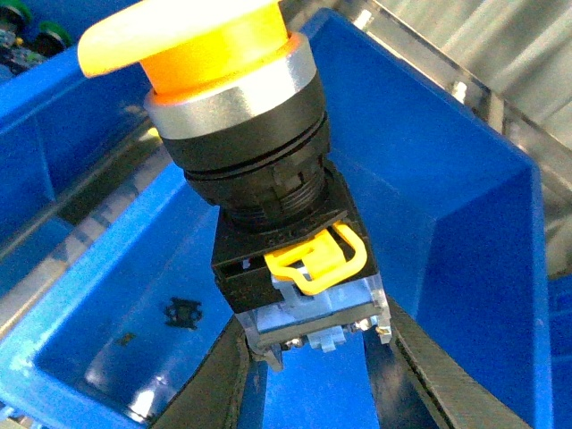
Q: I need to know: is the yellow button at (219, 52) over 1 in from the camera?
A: yes
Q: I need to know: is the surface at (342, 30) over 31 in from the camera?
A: no
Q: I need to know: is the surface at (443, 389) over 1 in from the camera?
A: yes
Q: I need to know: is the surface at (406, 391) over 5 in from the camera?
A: no
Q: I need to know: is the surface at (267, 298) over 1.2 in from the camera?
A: yes
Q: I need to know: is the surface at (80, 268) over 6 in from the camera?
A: yes
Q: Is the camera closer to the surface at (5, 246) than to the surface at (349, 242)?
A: no
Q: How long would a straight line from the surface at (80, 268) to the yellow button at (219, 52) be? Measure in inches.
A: 7.1
